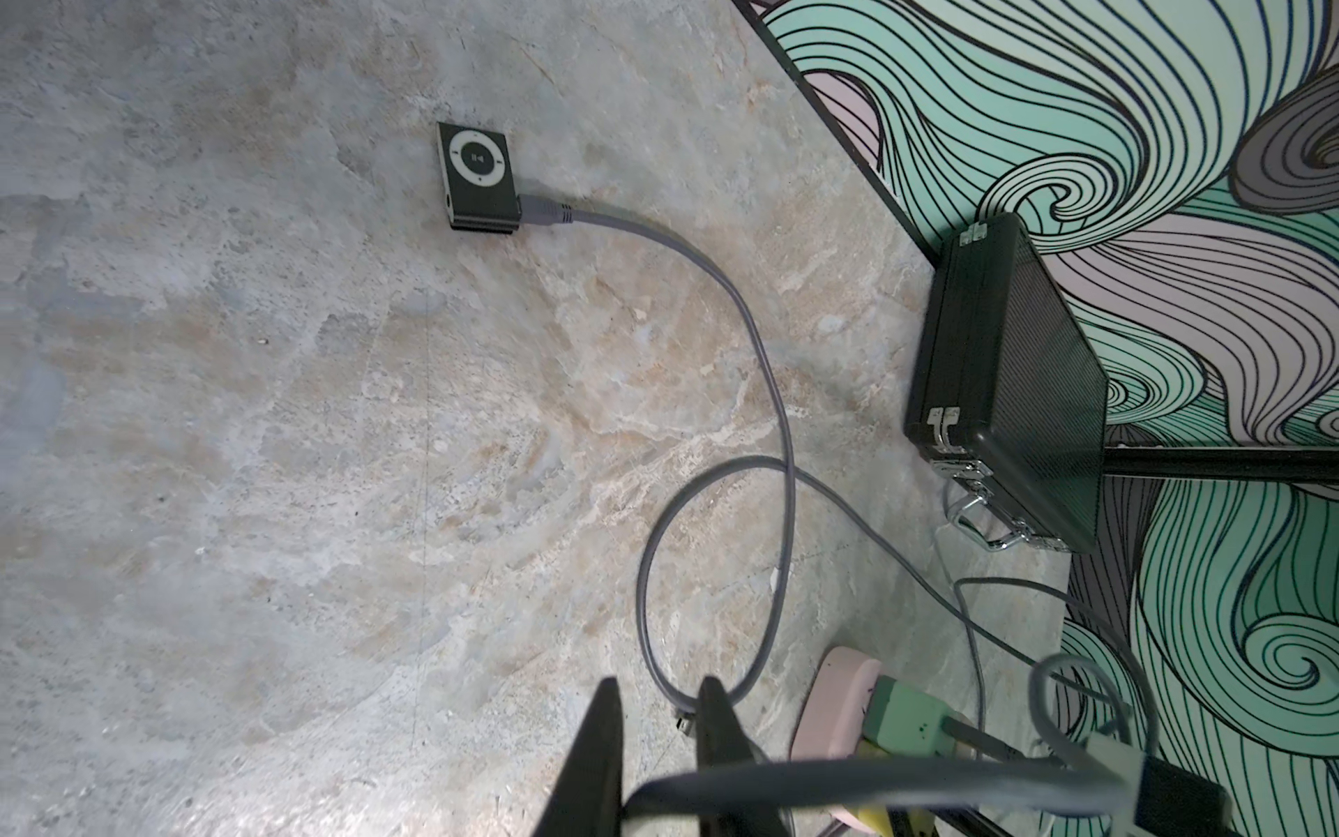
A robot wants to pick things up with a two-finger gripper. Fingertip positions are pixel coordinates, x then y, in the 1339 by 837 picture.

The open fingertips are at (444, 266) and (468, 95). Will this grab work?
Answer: Yes

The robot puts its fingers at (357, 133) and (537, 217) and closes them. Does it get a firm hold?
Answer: No

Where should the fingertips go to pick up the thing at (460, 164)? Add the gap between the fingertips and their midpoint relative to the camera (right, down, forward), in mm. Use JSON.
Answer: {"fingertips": [[412, 217], [529, 163]], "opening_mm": 62, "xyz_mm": [-83, -100, 210]}

